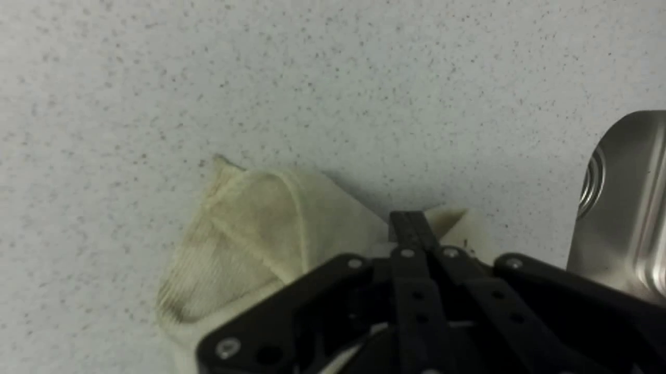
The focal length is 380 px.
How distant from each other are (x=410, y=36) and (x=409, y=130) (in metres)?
0.05

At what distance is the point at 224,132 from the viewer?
17.3 cm

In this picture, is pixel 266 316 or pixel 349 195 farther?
pixel 349 195

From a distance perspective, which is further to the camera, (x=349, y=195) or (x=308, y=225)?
(x=349, y=195)

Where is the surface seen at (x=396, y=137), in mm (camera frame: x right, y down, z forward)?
(33, -27, 203)

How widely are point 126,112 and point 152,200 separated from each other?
0.128 feet

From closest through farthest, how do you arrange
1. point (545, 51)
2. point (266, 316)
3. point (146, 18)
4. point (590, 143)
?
1. point (266, 316)
2. point (146, 18)
3. point (545, 51)
4. point (590, 143)

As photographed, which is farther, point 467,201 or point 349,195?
point 467,201

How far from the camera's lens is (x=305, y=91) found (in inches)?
7.09

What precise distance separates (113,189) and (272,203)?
6.8 cm

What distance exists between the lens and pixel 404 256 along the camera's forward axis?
126mm

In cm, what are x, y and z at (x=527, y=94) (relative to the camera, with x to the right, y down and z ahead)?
(11.4, -5.5, 22.6)

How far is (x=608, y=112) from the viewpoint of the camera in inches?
9.97

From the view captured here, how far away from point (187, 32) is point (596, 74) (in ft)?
0.79

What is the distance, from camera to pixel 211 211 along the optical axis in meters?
0.17

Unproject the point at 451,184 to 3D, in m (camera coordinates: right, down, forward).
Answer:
(0.069, -0.002, 0.224)

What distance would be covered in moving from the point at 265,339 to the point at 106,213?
11.6cm

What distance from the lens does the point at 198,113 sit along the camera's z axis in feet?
0.55

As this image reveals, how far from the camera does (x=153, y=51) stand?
15.5cm

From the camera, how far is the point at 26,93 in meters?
0.14

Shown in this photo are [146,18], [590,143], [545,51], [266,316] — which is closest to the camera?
[266,316]

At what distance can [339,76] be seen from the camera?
0.18 meters

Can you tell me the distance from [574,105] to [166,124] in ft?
0.78
